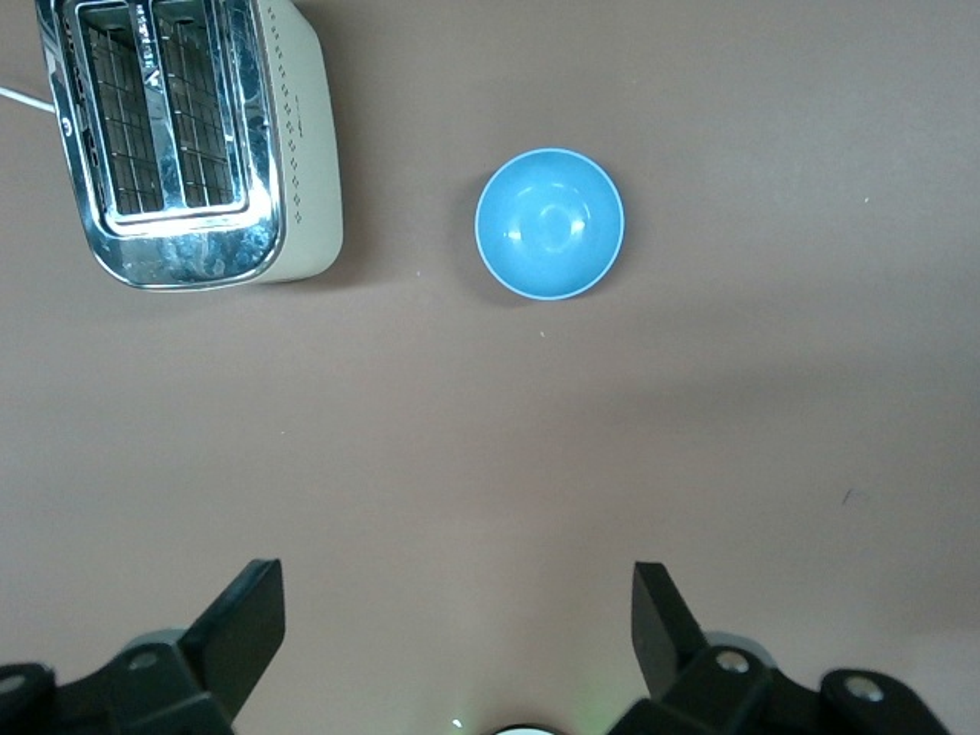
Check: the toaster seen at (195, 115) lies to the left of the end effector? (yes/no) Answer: yes
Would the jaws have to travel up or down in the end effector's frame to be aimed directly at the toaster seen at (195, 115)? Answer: It's up in the gripper's frame.
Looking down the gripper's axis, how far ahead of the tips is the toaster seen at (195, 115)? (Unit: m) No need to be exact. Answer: Around 0.30m to go.
